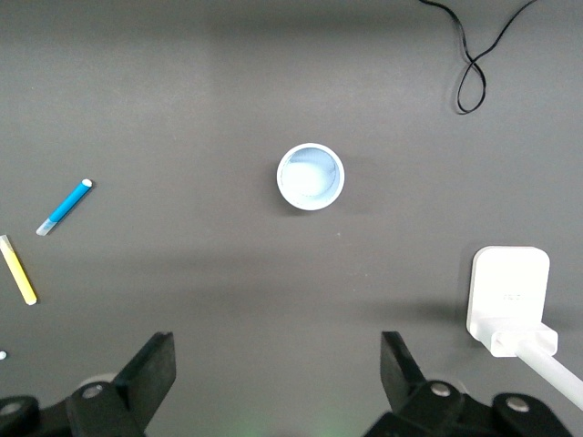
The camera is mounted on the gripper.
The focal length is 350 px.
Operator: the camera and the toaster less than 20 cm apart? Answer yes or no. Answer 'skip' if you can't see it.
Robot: skip
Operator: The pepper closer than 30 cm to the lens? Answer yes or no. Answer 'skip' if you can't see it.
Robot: skip
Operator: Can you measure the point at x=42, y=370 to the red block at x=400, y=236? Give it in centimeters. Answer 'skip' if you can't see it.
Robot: skip
